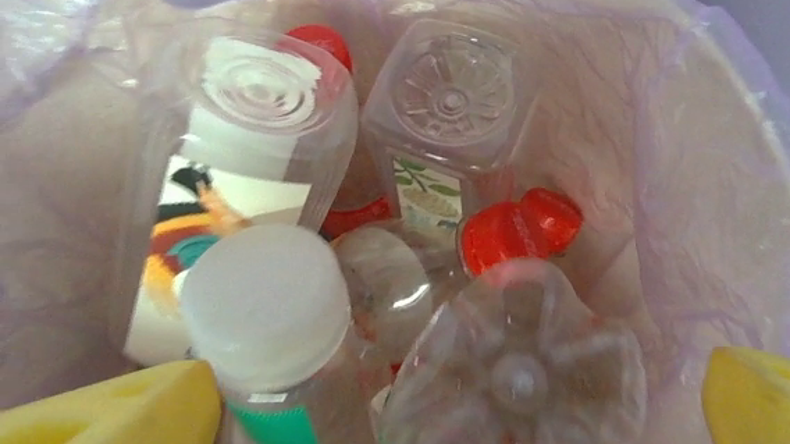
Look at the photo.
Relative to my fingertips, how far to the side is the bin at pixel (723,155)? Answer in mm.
right by 70 millimeters
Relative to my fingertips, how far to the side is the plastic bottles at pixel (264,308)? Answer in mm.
left by 46 millimeters
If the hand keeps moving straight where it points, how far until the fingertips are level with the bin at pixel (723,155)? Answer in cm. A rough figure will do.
around 6 centimeters
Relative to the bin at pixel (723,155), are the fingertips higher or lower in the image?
lower
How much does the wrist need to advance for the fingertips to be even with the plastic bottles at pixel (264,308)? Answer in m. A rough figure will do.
around 0.04 meters
